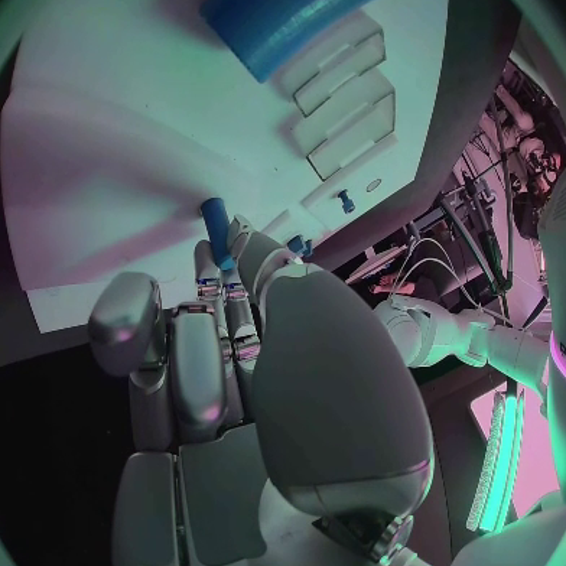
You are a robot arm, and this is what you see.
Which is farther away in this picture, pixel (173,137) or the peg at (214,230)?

the peg at (214,230)

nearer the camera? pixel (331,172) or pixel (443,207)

pixel (331,172)

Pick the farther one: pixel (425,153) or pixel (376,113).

pixel (425,153)

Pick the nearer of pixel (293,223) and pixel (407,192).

pixel (293,223)

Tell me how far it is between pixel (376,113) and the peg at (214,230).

approximately 12.0 centimetres

